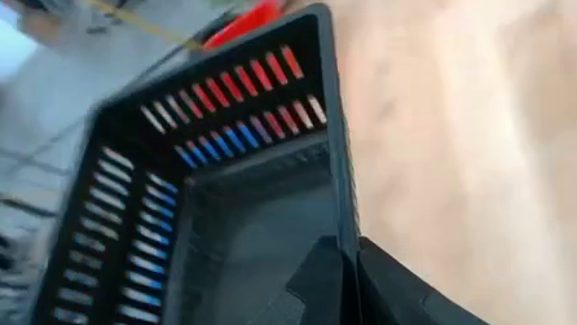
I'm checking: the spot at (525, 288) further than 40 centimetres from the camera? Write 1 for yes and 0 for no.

0

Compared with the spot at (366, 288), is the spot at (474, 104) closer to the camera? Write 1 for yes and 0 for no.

0

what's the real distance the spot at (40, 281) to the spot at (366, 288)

Roughly 12.8 centimetres

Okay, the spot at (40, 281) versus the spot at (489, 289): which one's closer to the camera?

The spot at (40, 281)

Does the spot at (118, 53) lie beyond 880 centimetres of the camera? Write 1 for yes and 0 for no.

0

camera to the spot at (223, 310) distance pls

Roughly 17.1 centimetres

